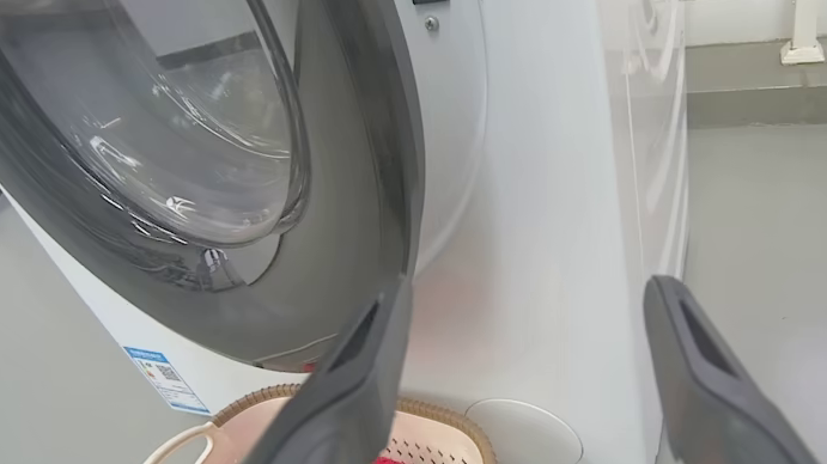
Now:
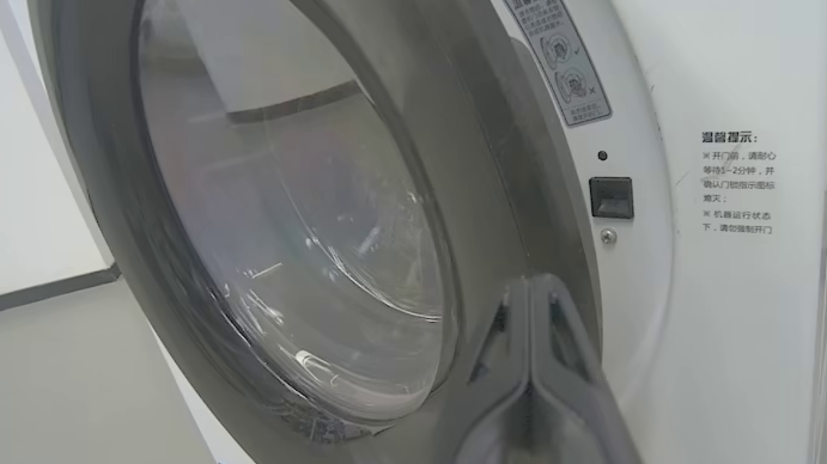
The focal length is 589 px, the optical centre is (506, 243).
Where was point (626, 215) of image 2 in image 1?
out of view
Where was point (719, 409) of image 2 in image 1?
[544, 167]
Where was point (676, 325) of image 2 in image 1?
[496, 94]
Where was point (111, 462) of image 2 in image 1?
[19, 381]
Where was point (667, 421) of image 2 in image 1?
[505, 190]
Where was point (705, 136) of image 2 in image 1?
out of view
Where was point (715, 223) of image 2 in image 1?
out of view
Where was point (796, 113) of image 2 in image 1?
out of view
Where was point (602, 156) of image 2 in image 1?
out of view
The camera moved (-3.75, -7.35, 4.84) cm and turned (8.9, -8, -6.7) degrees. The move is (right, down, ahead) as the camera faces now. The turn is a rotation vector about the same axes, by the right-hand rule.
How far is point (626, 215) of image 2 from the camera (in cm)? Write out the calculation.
Match in image 1: out of view, so can't triangulate
Depth ≈ 31.1 cm
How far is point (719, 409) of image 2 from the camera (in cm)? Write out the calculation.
Match in image 1: (544, 167)
Lens distortion: small
Corrected for the turn = (544, 167) rotated by (-8.9, 8, 6.7) degrees = (631, 268)
Shift in y = 268 - 409 = -141 px
Pixels from centre = 268 - 243 = 25 px
Depth = (focal length · move down - pixels from centre · move ahead) / shift = (589 · (-7.35) - 25 · 4.84) / (-141) = (-4329.15 - 121) / (-141) = -4450.15 / (-141) = 31.6 cm
